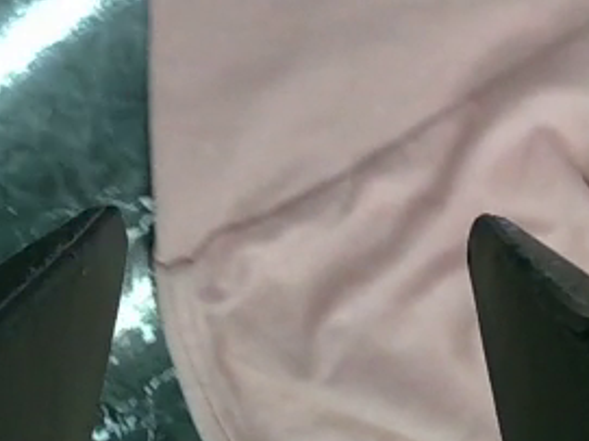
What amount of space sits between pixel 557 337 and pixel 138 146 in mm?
165

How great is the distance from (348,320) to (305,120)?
8.2 cm

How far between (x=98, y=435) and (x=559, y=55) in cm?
19.9

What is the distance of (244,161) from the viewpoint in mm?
254

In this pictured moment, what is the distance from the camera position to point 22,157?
0.23m

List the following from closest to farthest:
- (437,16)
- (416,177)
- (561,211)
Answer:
(437,16) < (416,177) < (561,211)

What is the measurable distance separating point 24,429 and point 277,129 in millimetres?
160

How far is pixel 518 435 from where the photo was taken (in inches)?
4.85

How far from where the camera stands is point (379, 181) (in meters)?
0.27

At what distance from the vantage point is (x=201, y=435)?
1.033 ft

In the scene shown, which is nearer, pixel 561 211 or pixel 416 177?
pixel 416 177

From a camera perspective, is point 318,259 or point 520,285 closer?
point 520,285

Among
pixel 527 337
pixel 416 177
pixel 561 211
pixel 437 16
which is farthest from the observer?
pixel 561 211

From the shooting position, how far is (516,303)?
0.12 metres

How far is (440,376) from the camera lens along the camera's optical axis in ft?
1.07

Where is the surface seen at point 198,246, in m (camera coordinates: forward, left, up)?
(0.264, 0.029, -0.008)

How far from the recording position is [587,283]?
0.11 metres

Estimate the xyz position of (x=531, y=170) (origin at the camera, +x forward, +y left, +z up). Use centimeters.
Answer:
(28.8, -8.1, 1.7)

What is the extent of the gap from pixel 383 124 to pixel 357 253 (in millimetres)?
47

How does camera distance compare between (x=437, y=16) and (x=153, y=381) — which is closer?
(x=437, y=16)

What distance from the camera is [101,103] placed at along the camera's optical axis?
0.764ft

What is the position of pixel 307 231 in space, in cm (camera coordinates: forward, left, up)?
(27.5, -0.4, -0.3)

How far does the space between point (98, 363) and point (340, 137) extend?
13.8 centimetres
